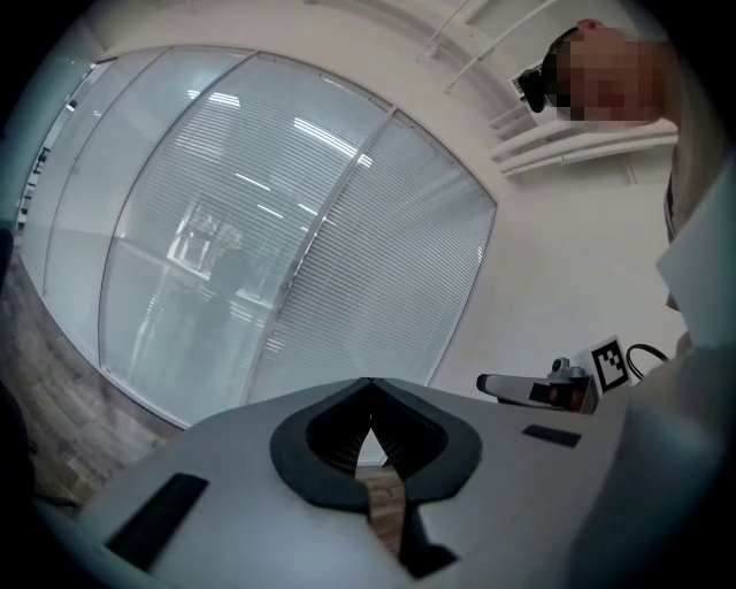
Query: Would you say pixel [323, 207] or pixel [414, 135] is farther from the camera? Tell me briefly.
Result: It would be pixel [414, 135].
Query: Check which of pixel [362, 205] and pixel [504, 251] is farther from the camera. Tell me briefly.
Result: Pixel [504, 251], I'd say.
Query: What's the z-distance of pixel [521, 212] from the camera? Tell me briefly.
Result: Looks like 51.4 inches.
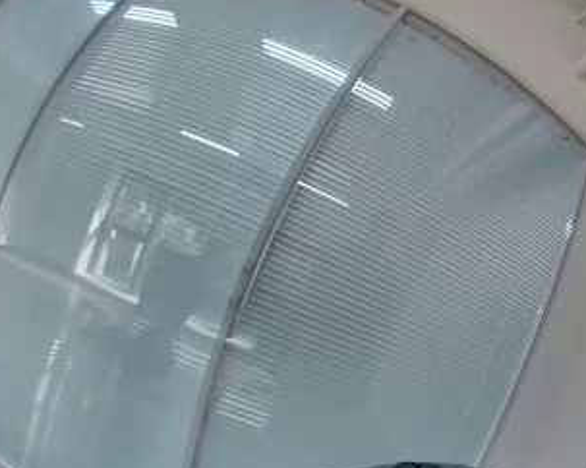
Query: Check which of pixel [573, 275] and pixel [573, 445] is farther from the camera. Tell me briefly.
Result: Pixel [573, 275], I'd say.
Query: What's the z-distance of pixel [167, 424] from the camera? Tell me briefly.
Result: Looks like 34.7 inches.
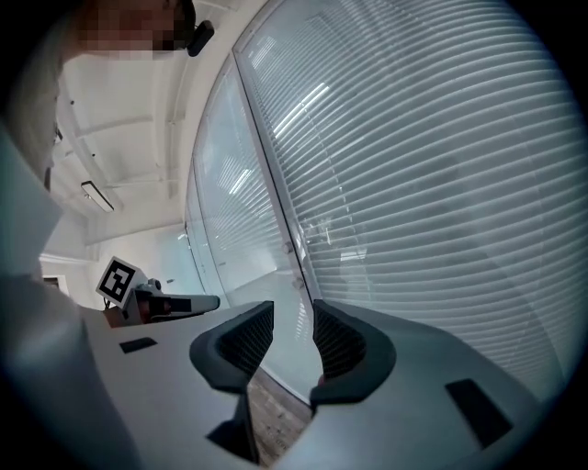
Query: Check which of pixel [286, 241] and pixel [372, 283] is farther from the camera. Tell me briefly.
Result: Pixel [286, 241], I'd say.
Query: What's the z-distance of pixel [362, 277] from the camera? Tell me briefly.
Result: Looks like 11.3 inches.
